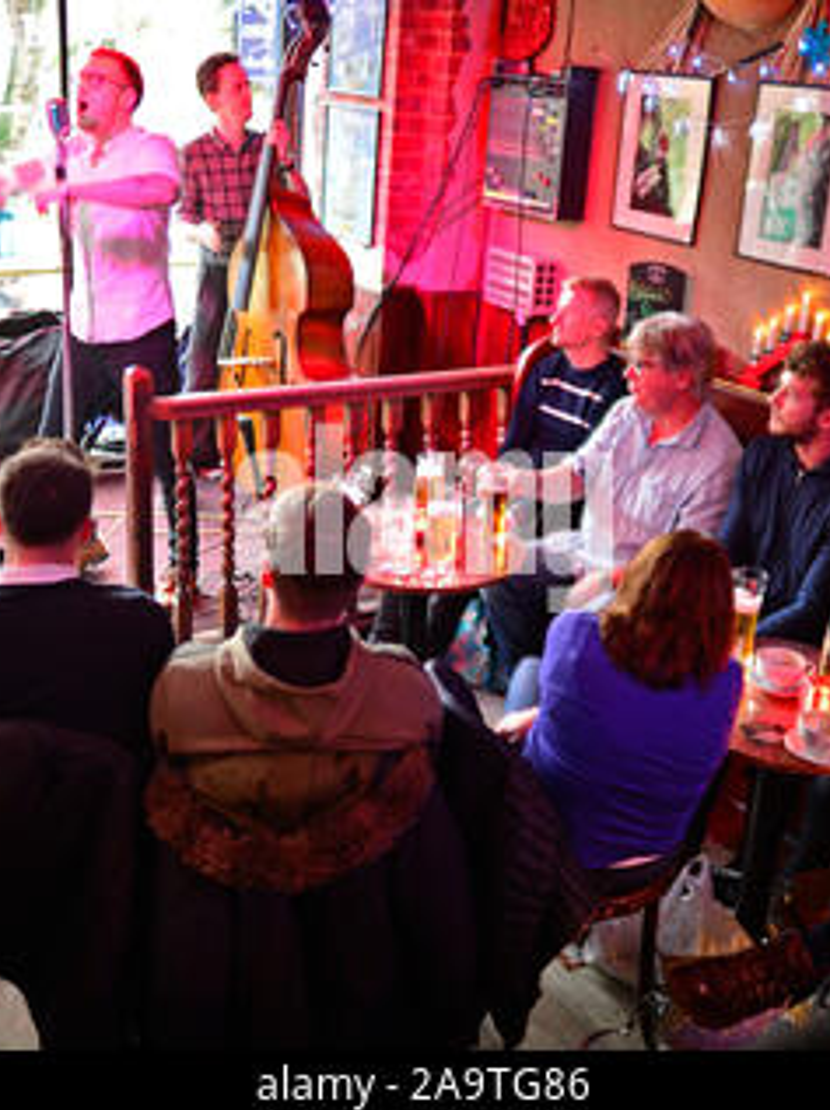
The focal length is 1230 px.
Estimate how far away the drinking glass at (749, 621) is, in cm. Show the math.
Opposite edges: (747, 569), (747, 666)
True size ≈ 21.8 cm
Size in pixels = 666 − 569 = 97 px
Depth = focal length × true size / size in pixels = 1230 × 21.8 / 97 = 276.4 cm
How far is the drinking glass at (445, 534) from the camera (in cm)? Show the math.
Opposite edges: (442, 497), (444, 573)
True size ≈ 19.7 cm
Size in pixels = √((444 − 442)² + (573 − 497)²) = 76 px
Depth = focal length × true size / size in pixels = 1230 × 19.7 / 76 = 318.8 cm
